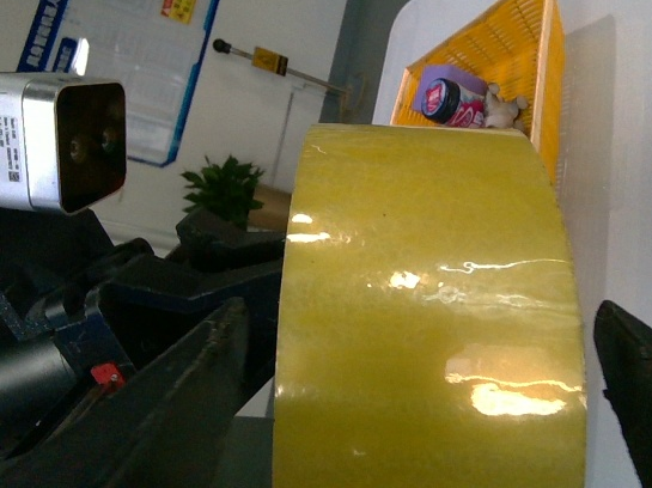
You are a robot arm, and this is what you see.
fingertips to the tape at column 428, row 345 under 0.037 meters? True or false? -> true
